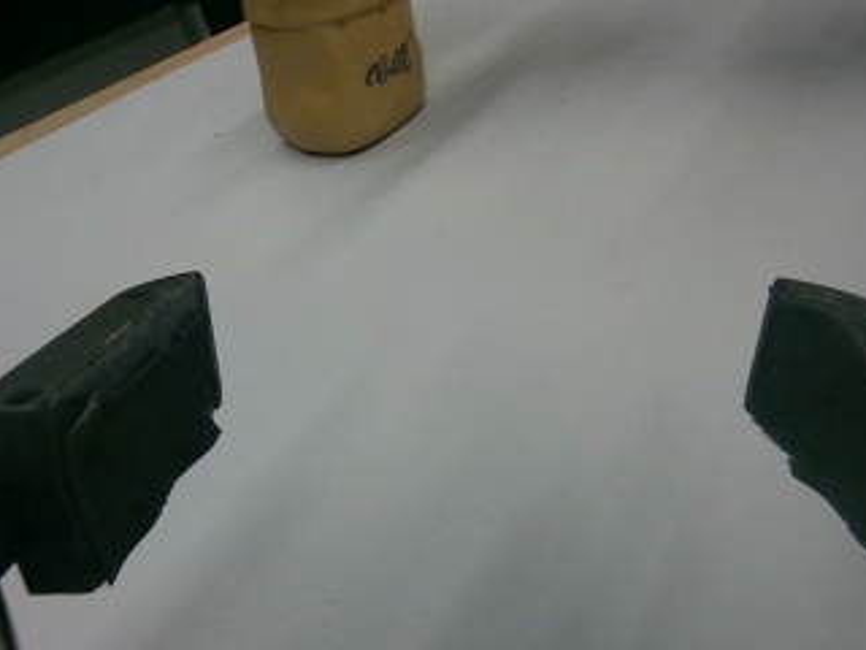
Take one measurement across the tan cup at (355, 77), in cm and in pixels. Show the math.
Real size ≈ 7.8 cm
Edges: (261, 77), (423, 77)
Apparent size = 423 - 261 = 162 px
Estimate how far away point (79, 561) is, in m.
0.07
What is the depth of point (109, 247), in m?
0.26
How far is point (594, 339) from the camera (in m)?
0.18
